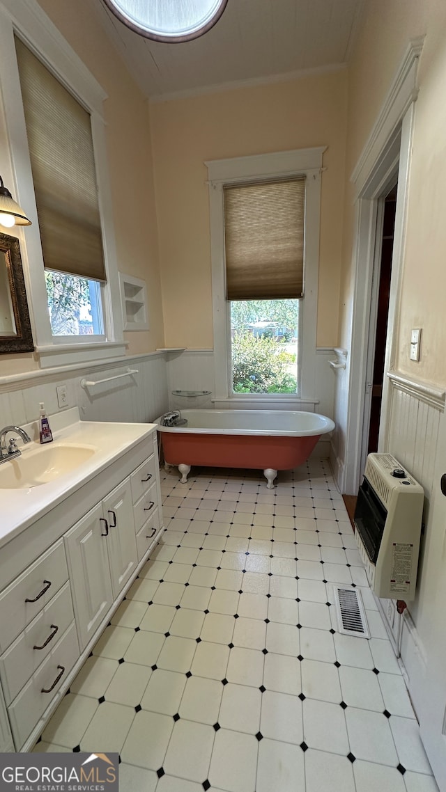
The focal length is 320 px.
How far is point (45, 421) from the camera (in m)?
1.598
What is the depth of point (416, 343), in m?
1.253
